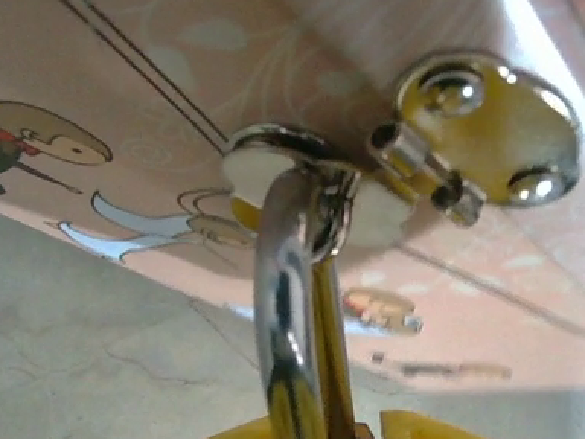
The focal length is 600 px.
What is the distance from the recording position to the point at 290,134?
67mm

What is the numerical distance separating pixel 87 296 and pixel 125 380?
18mm

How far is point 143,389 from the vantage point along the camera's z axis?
4.73 inches

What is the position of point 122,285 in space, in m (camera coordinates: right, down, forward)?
(-0.033, 0.013, 0.120)

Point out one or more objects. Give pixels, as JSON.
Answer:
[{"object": "clasp", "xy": [485, 131]}]

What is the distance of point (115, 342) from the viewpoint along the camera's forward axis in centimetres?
11.7

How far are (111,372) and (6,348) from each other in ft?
0.066

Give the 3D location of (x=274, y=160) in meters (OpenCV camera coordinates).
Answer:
(-0.002, -0.007, 0.069)

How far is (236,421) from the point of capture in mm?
135

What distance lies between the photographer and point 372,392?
171mm

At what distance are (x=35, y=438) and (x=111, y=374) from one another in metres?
0.017

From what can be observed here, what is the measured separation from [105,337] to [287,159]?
0.217 feet

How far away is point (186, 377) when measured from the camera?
128mm

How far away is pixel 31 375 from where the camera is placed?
0.346 feet

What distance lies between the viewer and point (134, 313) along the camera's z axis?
12.1 cm
